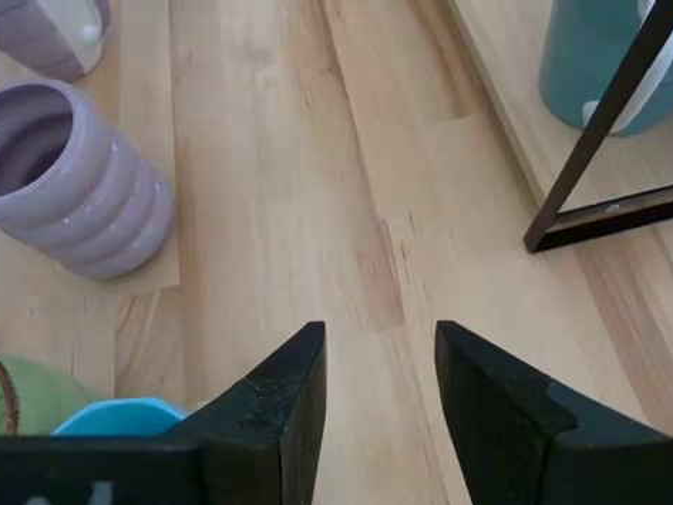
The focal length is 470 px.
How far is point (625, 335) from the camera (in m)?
0.261
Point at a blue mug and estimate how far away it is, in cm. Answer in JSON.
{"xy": [594, 27], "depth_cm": 21.4}
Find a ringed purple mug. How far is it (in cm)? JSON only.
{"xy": [27, 135], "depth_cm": 26.9}
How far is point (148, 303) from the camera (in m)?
0.308
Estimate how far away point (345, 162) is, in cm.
33.1
